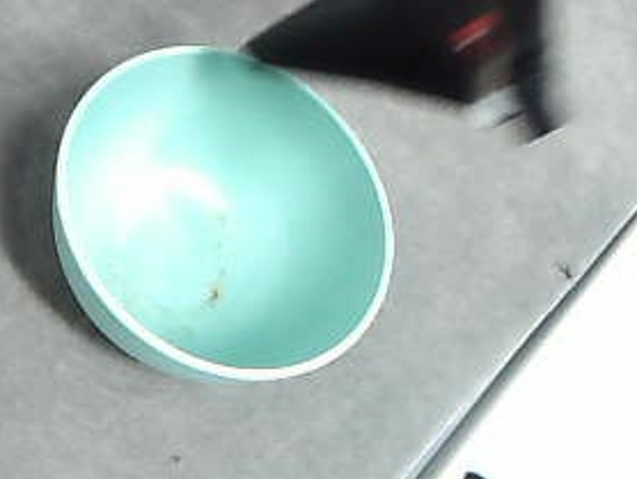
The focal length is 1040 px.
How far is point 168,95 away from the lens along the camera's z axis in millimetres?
370

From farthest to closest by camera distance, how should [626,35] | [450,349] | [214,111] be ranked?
1. [626,35]
2. [450,349]
3. [214,111]

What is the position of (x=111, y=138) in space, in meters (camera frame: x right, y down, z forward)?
(-0.074, -0.036, 0.367)

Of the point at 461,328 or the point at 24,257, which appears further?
the point at 461,328

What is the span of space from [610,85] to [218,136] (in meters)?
0.24

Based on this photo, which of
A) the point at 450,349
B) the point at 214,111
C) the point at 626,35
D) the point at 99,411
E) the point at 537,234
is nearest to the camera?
the point at 99,411

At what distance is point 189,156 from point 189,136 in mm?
12

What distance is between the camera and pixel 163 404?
14.28 inches

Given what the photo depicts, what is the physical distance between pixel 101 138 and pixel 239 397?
0.349ft

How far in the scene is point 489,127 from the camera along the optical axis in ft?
1.62

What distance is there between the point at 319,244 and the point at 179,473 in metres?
0.10

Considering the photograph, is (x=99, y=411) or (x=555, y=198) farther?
(x=555, y=198)

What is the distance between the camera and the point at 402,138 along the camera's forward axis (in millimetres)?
466

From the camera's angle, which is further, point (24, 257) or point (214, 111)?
point (214, 111)

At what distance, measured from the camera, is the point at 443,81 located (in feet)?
1.13

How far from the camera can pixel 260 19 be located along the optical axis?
455mm

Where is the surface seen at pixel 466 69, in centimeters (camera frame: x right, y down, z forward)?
(4.5, -5.3, 33.6)

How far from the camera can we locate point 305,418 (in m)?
0.39

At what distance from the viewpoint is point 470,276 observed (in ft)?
1.49

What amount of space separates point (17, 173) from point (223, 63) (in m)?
0.09

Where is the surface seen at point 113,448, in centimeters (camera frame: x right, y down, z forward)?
(-6.9, 7.1, 34.7)

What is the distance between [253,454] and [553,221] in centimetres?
19.2

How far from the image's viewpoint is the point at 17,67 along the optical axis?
0.39 m
